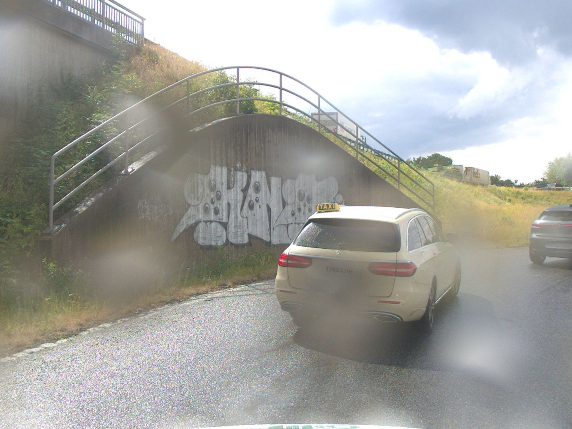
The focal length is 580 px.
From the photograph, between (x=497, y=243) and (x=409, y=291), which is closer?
(x=409, y=291)

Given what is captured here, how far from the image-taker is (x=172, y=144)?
41.4 feet

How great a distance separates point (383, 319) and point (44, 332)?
388cm

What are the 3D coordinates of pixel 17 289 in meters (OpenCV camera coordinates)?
(-4.02, 1.07, 8.62)

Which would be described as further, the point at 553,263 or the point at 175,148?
the point at 553,263

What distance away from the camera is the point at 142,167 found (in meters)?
11.7

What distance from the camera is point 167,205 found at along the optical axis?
40.0 feet

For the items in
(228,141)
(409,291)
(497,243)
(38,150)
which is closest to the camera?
(409,291)

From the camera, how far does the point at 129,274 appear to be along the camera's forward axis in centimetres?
994

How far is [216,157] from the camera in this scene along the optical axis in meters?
13.6

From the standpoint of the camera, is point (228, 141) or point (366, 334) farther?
point (228, 141)

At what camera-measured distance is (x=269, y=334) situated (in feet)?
21.6

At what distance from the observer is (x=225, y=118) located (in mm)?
14662

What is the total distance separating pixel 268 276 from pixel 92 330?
499cm

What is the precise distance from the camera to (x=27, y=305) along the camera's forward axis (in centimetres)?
810

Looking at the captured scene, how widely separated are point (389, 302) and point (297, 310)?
103 centimetres

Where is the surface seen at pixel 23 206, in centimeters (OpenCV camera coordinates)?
(-473, -14, 1039)

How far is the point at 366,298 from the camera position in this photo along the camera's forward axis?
6.23 meters

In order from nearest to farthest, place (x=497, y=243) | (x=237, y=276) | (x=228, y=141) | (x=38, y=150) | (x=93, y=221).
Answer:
1. (x=93, y=221)
2. (x=237, y=276)
3. (x=38, y=150)
4. (x=228, y=141)
5. (x=497, y=243)

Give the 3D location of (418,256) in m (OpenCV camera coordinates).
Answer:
(1.49, 0.45, 6.55)

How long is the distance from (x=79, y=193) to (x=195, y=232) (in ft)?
9.19

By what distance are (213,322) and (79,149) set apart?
20.8 feet

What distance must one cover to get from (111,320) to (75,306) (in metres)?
0.83
